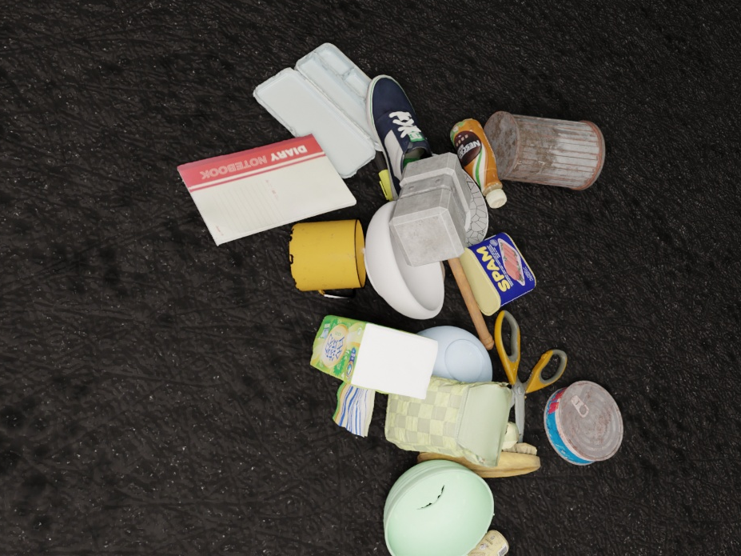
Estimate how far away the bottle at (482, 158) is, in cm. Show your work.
Edges: (461, 121), (500, 207)
Actual span: about 16.6 cm
Span in the image = sqrt((500 - 461)^2 + (207 - 121)^2) = 94 px
Focal length: about 730 px
Depth = focal length * actual span / span in the image = 730 * 16.6 / 94 = 128.9 cm
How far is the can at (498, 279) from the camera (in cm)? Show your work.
Edges: (478, 243), (512, 301)
Actual span: about 11.0 cm
Span in the image = sqrt((512 - 478)^2 + (301 - 243)^2) = 67 px
Depth = focal length * actual span / span in the image = 730 * 11.0 / 67 = 119.9 cm
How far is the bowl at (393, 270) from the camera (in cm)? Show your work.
Edges: (368, 224), (437, 315)
Actual span: about 16.5 cm
Span in the image = sqrt((437 - 368)^2 + (315 - 224)^2) = 114 px
Depth = focal length * actual span / span in the image = 730 * 16.5 / 114 = 105.7 cm
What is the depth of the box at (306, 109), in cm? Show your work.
Edges: (280, 71), (374, 157)
Actual span: about 20.9 cm
Span in the image = sqrt((374 - 280)^2 + (157 - 71)^2) = 127 px
Depth = focal length * actual span / span in the image = 730 * 20.9 / 127 = 120.1 cm
